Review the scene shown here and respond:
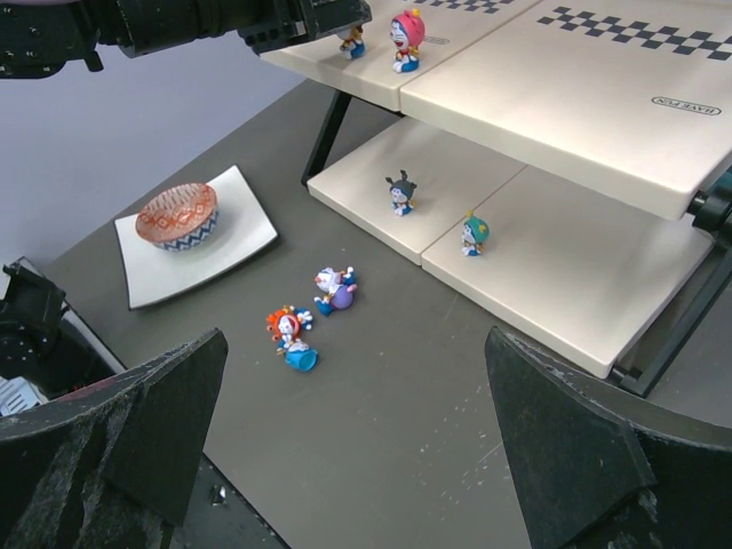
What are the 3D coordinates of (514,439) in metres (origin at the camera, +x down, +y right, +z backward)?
(0.045, 0.041, -0.123)

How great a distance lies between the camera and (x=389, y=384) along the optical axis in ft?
1.503

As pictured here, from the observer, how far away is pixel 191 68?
0.788 metres

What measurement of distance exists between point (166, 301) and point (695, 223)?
1.881ft

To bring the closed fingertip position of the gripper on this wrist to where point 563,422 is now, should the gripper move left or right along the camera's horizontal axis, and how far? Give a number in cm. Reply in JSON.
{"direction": "right", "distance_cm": 4.5}

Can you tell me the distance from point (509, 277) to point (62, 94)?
696 mm

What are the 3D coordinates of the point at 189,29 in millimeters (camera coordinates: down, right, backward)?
(-179, -127, -319)

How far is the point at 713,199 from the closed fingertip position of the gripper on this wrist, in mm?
224

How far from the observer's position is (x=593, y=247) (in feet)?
1.589

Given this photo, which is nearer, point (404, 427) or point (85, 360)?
point (404, 427)

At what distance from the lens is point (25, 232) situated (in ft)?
2.329

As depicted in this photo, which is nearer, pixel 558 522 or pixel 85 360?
pixel 558 522

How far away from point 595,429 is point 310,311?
469 millimetres

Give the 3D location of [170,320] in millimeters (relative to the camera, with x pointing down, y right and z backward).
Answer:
(55, -250, -572)

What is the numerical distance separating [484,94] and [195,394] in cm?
31.4

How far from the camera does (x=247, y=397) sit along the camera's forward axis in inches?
18.90

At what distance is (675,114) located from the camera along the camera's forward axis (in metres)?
0.291

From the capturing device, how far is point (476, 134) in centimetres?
33.2

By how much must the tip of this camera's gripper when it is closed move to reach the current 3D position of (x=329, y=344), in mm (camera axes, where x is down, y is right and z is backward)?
(54, -36, -353)

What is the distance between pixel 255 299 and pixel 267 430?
177 mm

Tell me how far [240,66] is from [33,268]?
508mm

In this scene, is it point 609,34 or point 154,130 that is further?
point 154,130

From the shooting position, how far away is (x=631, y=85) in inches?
12.69

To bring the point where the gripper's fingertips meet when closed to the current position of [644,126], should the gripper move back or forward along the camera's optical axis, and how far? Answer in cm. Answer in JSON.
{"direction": "forward", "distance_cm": 13.9}

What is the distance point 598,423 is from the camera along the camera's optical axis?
0.080m

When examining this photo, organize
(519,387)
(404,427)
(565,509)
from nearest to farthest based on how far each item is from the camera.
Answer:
1. (565,509)
2. (519,387)
3. (404,427)

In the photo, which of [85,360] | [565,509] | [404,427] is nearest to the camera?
[565,509]
